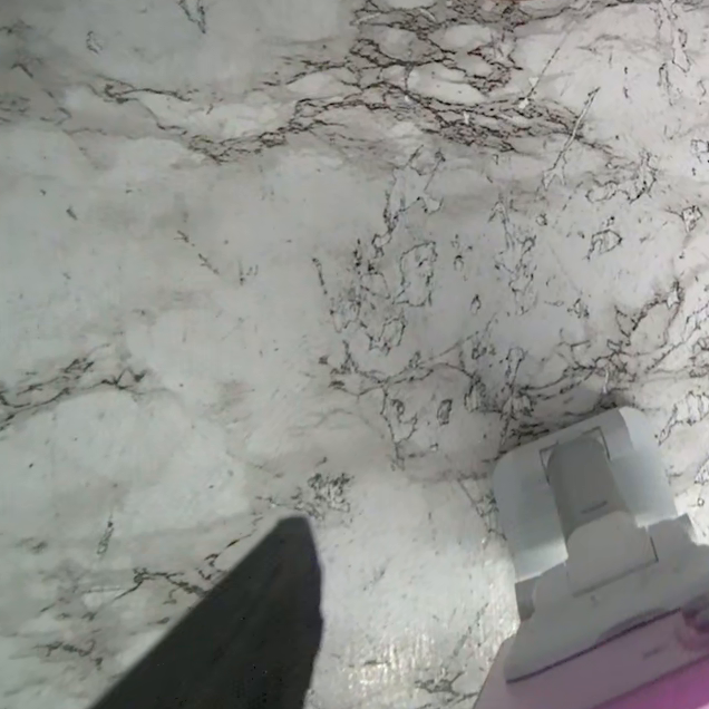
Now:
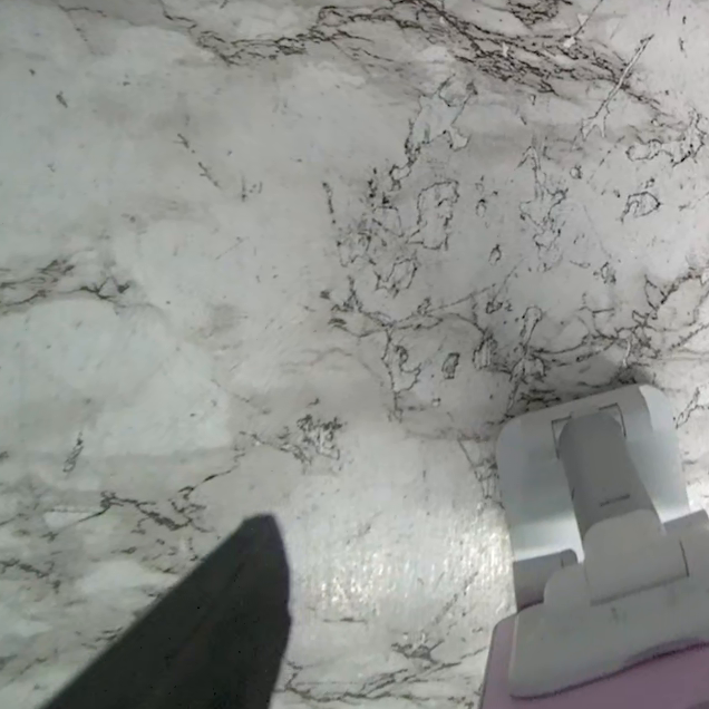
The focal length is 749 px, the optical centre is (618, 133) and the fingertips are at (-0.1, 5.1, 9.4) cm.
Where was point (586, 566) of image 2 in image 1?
[569, 565]
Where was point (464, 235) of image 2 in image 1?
[445, 290]
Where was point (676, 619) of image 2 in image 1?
[645, 596]
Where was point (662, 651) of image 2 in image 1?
[633, 624]
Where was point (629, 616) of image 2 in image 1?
[606, 600]
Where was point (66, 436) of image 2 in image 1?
[97, 520]
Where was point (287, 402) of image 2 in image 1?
[297, 464]
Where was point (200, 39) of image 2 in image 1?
[191, 143]
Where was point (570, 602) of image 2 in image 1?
[555, 597]
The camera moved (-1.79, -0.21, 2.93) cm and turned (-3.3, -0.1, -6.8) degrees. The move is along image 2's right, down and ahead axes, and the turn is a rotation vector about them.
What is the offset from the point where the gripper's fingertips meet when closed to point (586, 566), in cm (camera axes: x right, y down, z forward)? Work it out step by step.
In image 1: (569, 565)
Lens distortion: small
Without the rotation = (569, 565) rotated by (3.3, 0.1, 6.8) degrees = (525, 501)
Parallax in y = 501 - 566 = -65 px
Pixels from centre = 501 - 133 = 368 px
Depth = (focal length * move down - pixels from centre * move ahead) / parallax = (749 * (-0.21) - 368 * 2.93) / (-65) = (-157.29 - 1078.24) / (-65) = -1235.53 / (-65) = 19.0 cm
Right of the camera ~ -0.8 cm
Down from the camera ~ 10.2 cm
Offset = (right, down, depth) - fingertips = (-0.8, 10.2, 19.0) - (-0.1, 5.1, 9.4) = (-0.7, 5.1, 9.6) cm
Would the fingertips close on that exact spot? no
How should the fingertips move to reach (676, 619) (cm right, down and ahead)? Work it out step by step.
In image 1: (645, 596)
Lens distortion: small
Without the rotation = (645, 596) rotated by (3.3, 0.1, 6.8) degrees = (595, 538)
Parallax in x = 595 - 676 = -81 px
Pixels from centre = 595 - 618 = -23 px
Depth = (focal length * move right - pixels from centre * move ahead) / parallax = (749 * (-1.79) - (-23) * 2.93) / (-81) = (-1340.71 - (-67.39)) / (-81) = -1273.32 / (-81) = 15.7 cm
Right of the camera ~ 1.2 cm
Down from the camera ~ 9.5 cm
Offset = (right, down, depth) - fingertips = (1.2, 9.5, 15.7) - (-0.1, 5.1, 9.4) = (1.3, 4.4, 6.3) cm
Would the fingertips close on that exact spot? no
